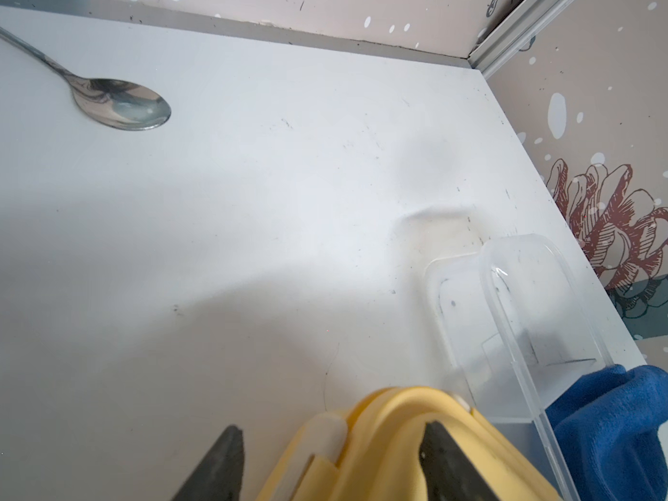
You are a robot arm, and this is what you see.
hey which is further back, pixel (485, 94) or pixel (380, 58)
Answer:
pixel (485, 94)
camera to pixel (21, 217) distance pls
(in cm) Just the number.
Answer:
13.8
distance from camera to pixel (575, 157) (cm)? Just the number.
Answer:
53.7
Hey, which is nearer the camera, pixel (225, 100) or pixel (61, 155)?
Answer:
pixel (61, 155)
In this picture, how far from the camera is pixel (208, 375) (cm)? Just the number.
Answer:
15.5
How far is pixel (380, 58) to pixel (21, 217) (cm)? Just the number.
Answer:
35.2
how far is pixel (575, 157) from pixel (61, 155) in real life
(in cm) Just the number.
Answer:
65.9
